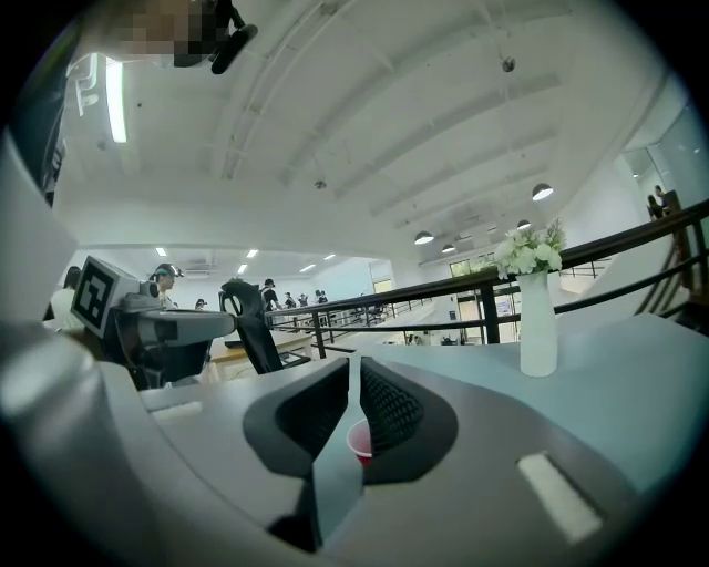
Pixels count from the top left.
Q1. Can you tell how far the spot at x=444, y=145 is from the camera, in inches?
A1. 105.9 in

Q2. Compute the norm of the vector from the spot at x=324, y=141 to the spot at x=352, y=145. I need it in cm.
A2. 63.9 cm

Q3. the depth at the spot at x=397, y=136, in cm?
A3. 253.6 cm

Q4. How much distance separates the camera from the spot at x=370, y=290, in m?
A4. 5.572 m

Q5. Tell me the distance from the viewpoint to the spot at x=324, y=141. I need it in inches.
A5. 89.1 in

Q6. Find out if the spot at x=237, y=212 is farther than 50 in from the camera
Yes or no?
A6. yes

